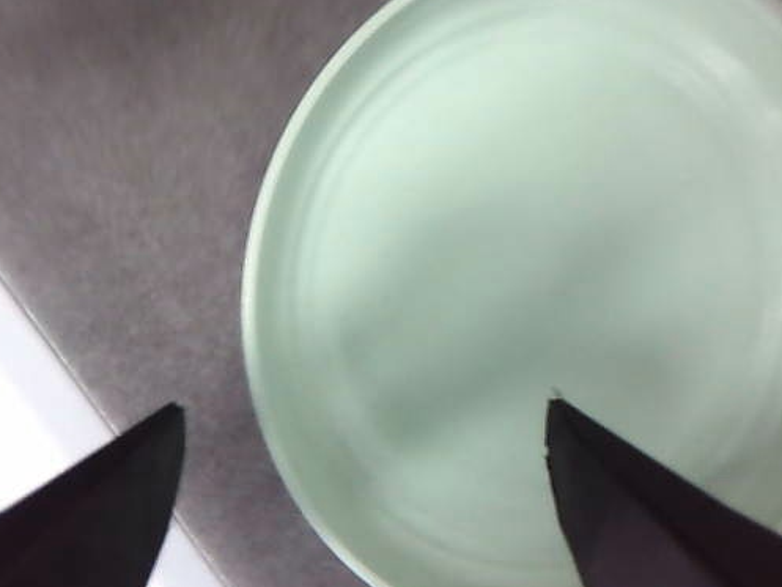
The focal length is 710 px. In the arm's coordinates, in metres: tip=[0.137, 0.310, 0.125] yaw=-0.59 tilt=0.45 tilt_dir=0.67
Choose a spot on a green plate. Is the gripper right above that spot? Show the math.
Green plate: at (567, 175)
Spot straight below the gripper: (321, 371)
Error right in the image ≈ 0.079 m
Error up in the image ≈ 0.062 m
Image right, in the arm's axes = (cos(yaw), sin(yaw)) = (cos(-0.59), sin(-0.59)) = (0.831, -0.556)
Image up, in the arm's axes = (-sin(yaw), cos(yaw)) = (0.556, 0.831)
Move = error right × image right + error up × image up = 0.079 × (0.831, -0.556) + 0.062 × (0.556, 0.831) = (0.100, 0.008) m
New position = tip + move = (0.137, 0.310) + (0.100, 0.008) = (0.237, 0.318) m
Distance to move = √(0.100² + 0.008²) = 0.100 m
Lined up (within 0.02 m)? 0.100 ≥ 0.02, so no
